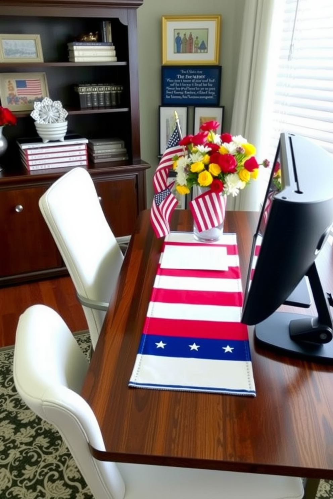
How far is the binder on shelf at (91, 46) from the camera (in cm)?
236.9
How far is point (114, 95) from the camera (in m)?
2.629
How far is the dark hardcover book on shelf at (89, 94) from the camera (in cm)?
255.5
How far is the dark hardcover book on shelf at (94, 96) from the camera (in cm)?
257.6
